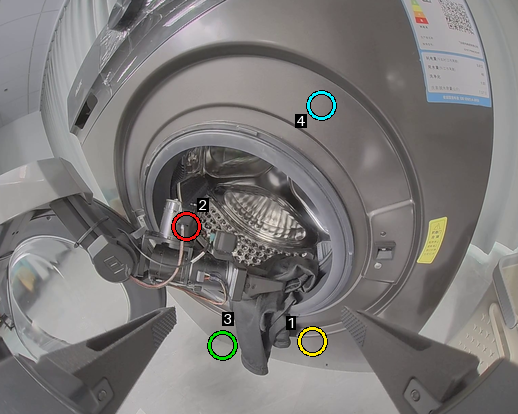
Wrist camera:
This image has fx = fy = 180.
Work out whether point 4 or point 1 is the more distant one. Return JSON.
{"answer": "point 1"}
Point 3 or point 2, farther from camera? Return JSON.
{"answer": "point 3"}
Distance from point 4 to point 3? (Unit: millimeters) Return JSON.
{"answer_mm": 694}
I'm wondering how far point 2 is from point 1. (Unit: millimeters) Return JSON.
{"answer_mm": 320}
